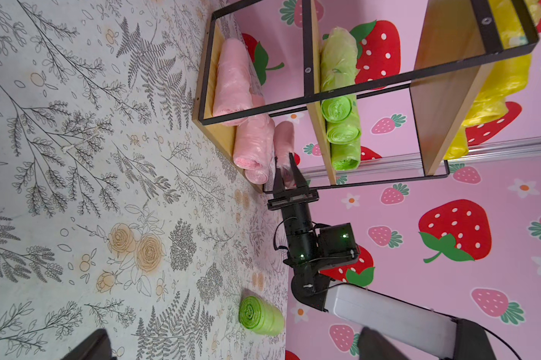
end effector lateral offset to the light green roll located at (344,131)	right: 6.4 in
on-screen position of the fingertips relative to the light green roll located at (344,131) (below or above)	below
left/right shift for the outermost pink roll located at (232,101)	left: 0.5 in
